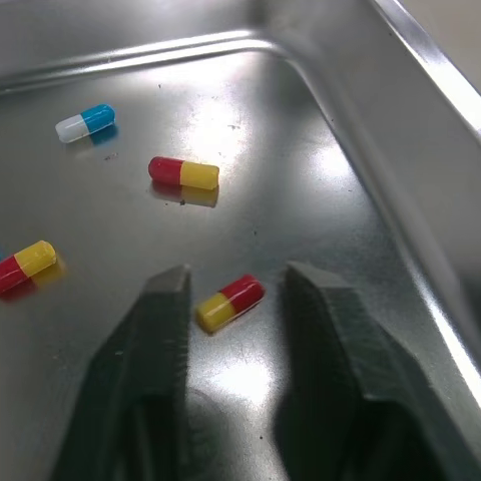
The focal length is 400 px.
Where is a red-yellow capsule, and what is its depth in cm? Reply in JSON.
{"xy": [230, 304], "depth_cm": 9.7}
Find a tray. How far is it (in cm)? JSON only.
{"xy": [444, 252], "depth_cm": 9.7}
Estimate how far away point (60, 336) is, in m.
0.097
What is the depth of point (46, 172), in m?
0.123
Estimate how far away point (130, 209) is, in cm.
11.5
